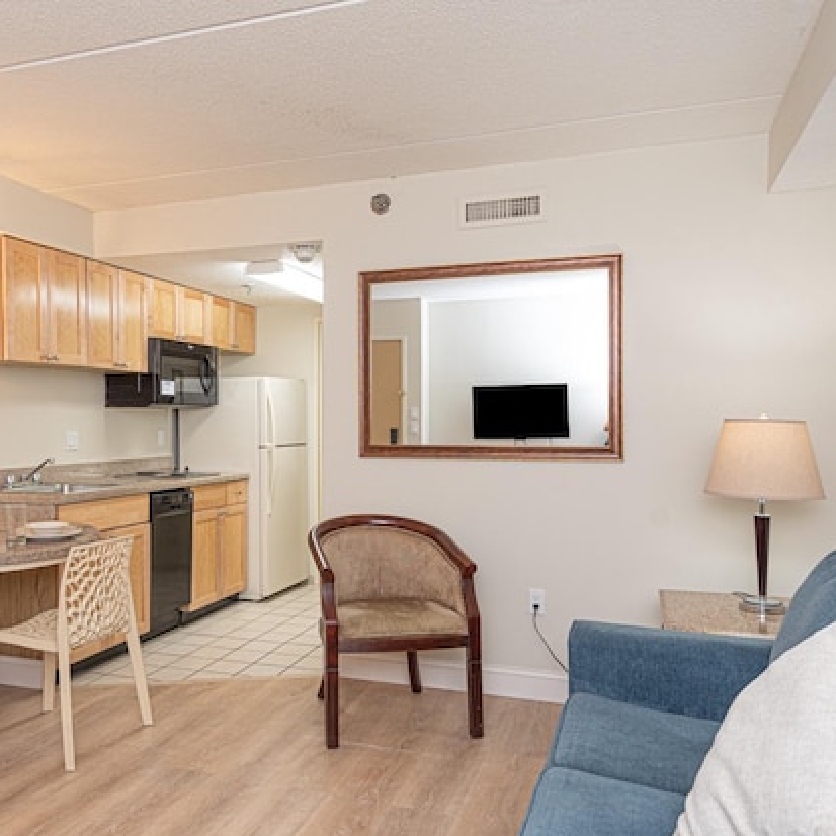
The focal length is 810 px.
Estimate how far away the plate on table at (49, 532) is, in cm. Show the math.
Opposite edges: (17, 533), (82, 530)
True span ≈ 26.1 cm
Span in pixels = √((82 - 17)² + (533 - 530)²) = 65 px
Depth = focal length · true span / span in pixels = 810 · 26.1 / 65 = 325.2 cm
